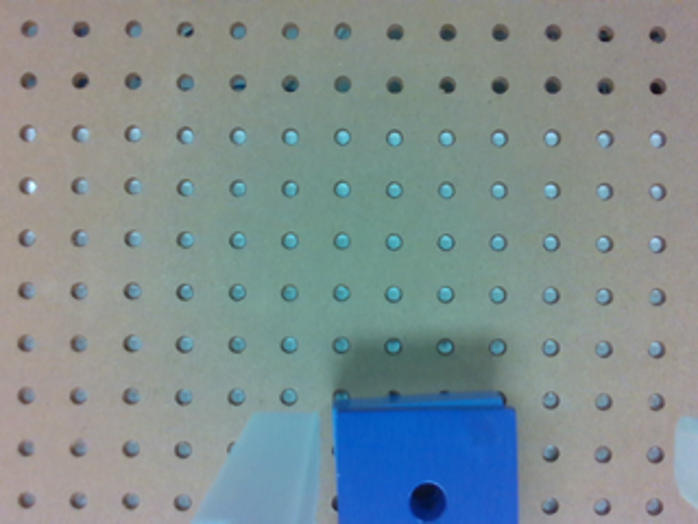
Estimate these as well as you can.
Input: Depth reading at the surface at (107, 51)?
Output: 328 mm
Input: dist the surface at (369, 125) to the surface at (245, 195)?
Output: 70 mm
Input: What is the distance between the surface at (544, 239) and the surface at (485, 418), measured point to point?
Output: 92 mm
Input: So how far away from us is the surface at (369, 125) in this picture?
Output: 327 mm
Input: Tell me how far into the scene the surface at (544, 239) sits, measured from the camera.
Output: 327 mm
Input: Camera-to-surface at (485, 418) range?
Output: 297 mm
